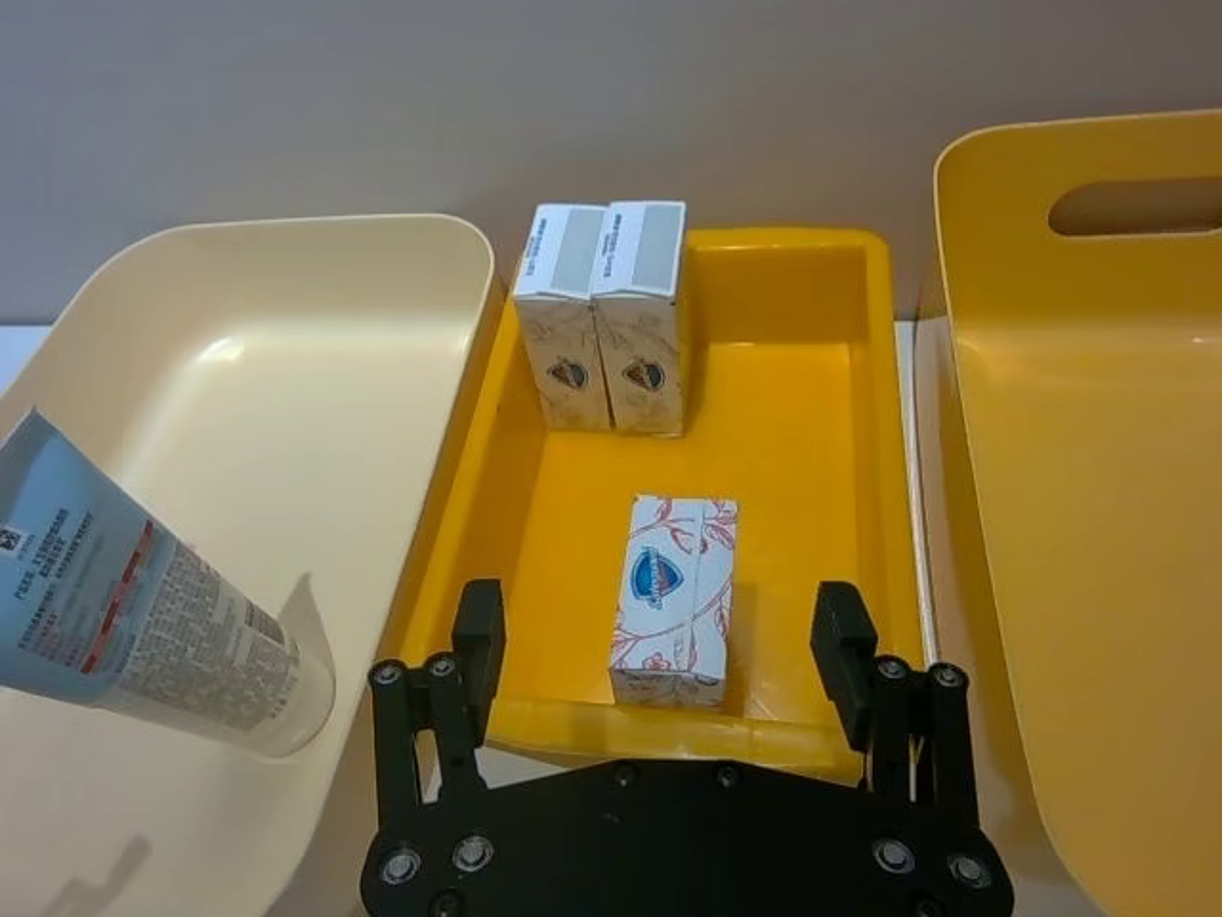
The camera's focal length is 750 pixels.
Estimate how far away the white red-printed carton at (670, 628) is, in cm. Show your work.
Actual span ~ 6.5 cm
Edges: (665, 703), (680, 500)
Span in the image = sqrt((680 - 665)**2 + (703 - 500)**2) = 204 px
Depth = focal length * actual span / span in the image = 750 * 6.5 / 204 = 23.9 cm
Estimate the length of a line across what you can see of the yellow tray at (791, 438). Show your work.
Actual span ~ 18.2 cm
Edges: (439, 470), (905, 509)
Span in the image = sqrt((905 - 439)**2 + (509 - 470)**2) = 468 px
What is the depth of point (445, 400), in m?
0.431
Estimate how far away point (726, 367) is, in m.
0.408
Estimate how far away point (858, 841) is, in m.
0.108
